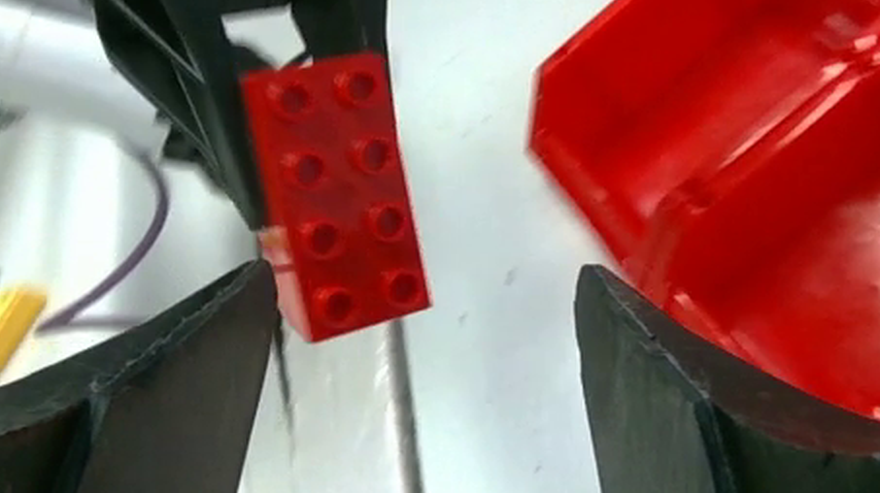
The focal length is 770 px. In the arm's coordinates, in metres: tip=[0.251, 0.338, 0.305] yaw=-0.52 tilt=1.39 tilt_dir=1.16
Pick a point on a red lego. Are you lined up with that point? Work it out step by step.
Red lego: pixel (342, 253)
Where the gripper would land if lowered straight down: (751, 458)
Error right in the picture ≈ -0.030 m
Error up in the picture ≈ 0.016 m
Picture right, in the arm's axes = (cos(yaw), sin(yaw)) = (cos(-0.52), sin(-0.52)) = (0.868, -0.497)
Picture up, in the arm's axes = (-sin(yaw), cos(yaw)) = (0.497, 0.868)
Move = error right * picture right + error up * picture up = -0.030 * (0.868, -0.497) + 0.016 * (0.497, 0.868) = (-0.018, 0.029) m
Target = tip + move = (0.251, 0.338) + (-0.018, 0.029) = (0.233, 0.367) m
Length of the move = sqrt((-0.018)^2 + 0.029^2) = 0.034 m
Lined up (within 0.02 m)? 0.034 >= 0.02, so no
